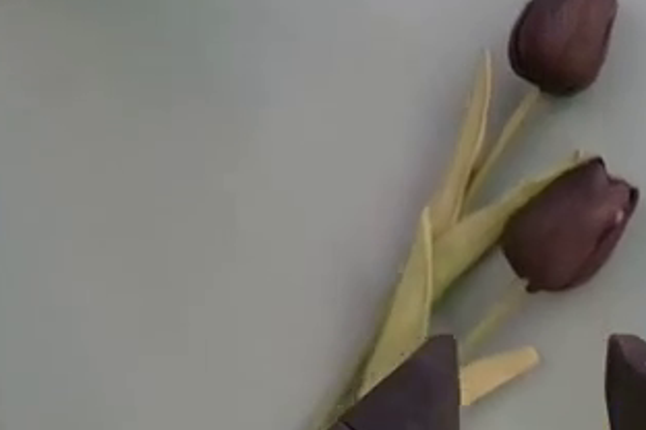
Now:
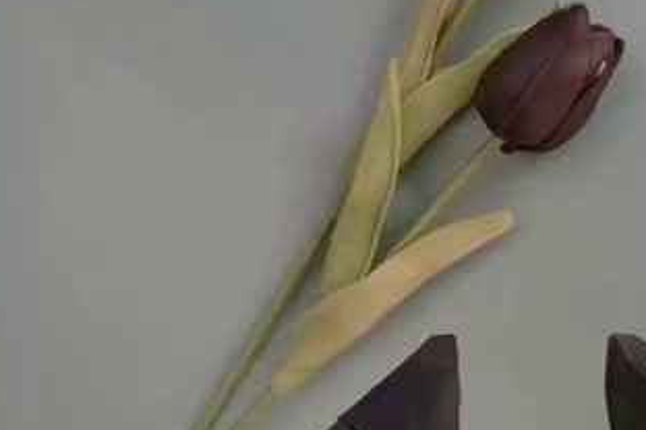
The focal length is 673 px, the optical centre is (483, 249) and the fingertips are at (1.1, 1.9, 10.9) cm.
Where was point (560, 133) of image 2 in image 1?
[581, 275]
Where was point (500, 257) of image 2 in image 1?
[524, 393]
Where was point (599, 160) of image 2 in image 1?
[619, 300]
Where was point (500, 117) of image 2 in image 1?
[525, 261]
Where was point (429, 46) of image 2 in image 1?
[459, 191]
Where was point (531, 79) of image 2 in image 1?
[553, 227]
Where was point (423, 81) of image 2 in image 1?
[453, 223]
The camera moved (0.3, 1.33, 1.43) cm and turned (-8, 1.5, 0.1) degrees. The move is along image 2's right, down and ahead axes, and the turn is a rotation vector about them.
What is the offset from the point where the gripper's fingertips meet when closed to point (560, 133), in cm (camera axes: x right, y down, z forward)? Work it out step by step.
Match in image 1: (581, 275)
Lens distortion: small
With the camera's turn undone = (581, 275) rotated by (8, -1.5, -0.1) degrees = (563, 181)
Shift in y = 181 - 133 = 48 px
Pixels from centre = 181 - 249 = -68 px
Depth = (focal length * move down - pixels from centre * move ahead) / shift = (673 * 1.33 - (-68) * 1.43) / 48 = (895.09 - (-97.24)) / 48 = 992.33 / 48 = 20.7 cm
Right of the camera = (x - centre x) * depth / focal length = (560 - 483) * 20.7 / 673 = 2.4 cm
Down from the camera = (y - centre y) * depth / focal length = (133 - 249) * 20.7 / 673 = -3.6 cm
Offset = (right, down, depth) - fingertips = (2.4, -3.6, 20.7) - (1.1, 1.9, 10.9) = (1.3, -5.5, 9.8) cm
Between the fingers? no
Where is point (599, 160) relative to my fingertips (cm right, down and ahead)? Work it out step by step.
Match in image 1: (619, 300)
Lens distortion: small
With the camera's turn undone = (619, 300) rotated by (8, -1.5, -0.1) degrees = (601, 206)
Shift in y = 206 - 160 = 46 px
Pixels from centre = 206 - 249 = -43 px
Depth = (focal length * move down - pixels from centre * move ahead) / shift = (673 * 1.33 - (-43) * 1.43) / 46 = (895.09 - (-61.49)) / 46 = 956.58 / 46 = 20.8 cm
Right of the camera = (x - centre x) * depth / focal length = (599 - 483) * 20.8 / 673 = 3.6 cm
Down from the camera = (y - centre y) * depth / focal length = (160 - 249) * 20.8 / 673 = -2.8 cm
Offset = (right, down, depth) - fingertips = (3.6, -2.8, 20.8) - (1.1, 1.9, 10.9) = (2.5, -4.7, 9.9) cm
Between the fingers? no
